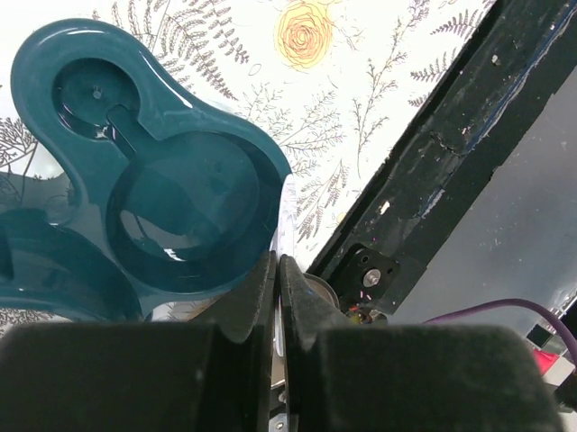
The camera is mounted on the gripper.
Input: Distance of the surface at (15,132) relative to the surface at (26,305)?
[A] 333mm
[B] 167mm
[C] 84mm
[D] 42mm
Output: C
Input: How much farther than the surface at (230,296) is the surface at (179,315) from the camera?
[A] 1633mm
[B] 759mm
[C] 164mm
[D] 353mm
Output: C
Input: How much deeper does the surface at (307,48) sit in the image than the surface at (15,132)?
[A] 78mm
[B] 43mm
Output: B
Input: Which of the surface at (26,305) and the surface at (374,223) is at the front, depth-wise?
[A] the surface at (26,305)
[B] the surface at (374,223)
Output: A
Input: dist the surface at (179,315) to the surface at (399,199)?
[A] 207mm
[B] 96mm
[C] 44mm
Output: A
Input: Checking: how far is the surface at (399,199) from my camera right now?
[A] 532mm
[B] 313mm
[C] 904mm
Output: B
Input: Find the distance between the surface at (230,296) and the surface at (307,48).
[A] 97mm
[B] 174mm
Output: B
